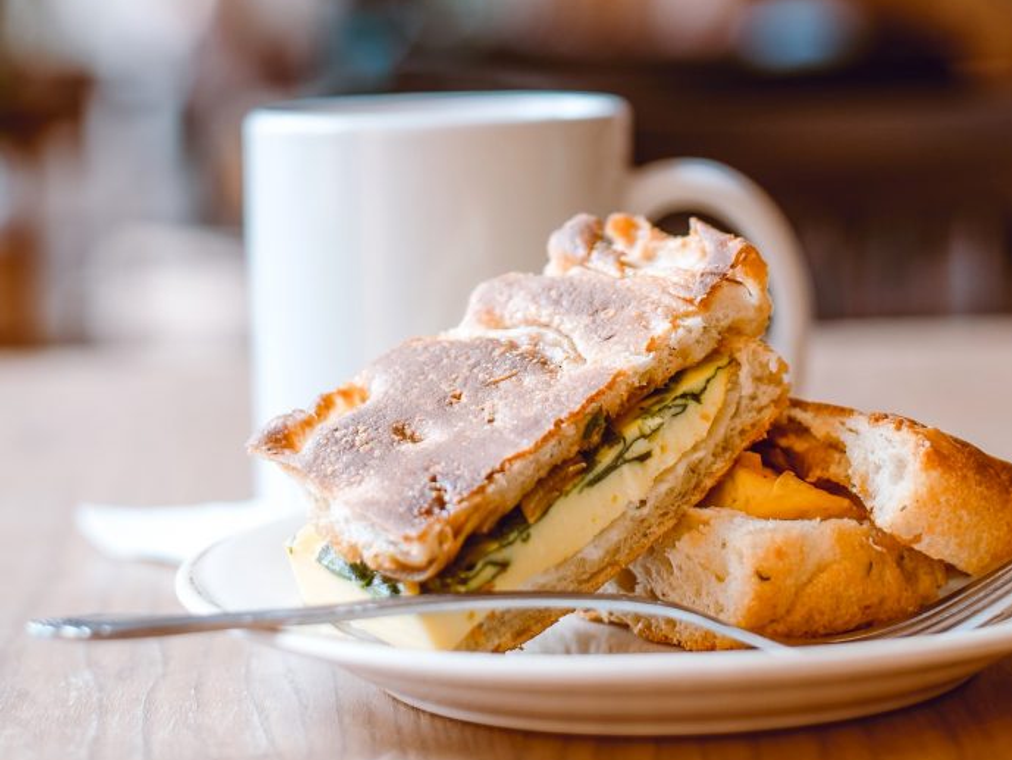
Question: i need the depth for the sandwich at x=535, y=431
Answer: About 40.4 cm from the camera.

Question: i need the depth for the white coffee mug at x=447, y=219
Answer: About 54.2 cm from the camera.

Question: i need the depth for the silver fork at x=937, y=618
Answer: About 41.4 cm from the camera.

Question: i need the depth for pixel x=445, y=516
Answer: About 39.0 cm from the camera.

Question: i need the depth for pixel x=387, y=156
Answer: About 54.0 cm from the camera.

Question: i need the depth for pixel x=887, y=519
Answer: About 43.0 cm from the camera.

